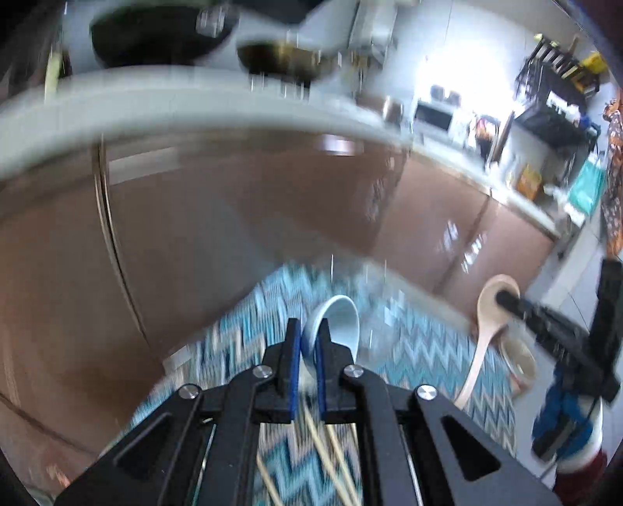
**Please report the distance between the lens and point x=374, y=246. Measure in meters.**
1.301 meters, roughly.

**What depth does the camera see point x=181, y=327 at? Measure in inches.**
Estimated at 12.3 inches.

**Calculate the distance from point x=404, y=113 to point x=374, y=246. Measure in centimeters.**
roughly 98.1 centimeters

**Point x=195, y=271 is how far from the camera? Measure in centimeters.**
Roughly 29.3 centimeters from the viewpoint.

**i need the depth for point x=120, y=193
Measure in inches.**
The camera is 6.2 inches from point x=120, y=193.

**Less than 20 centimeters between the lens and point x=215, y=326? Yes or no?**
No.

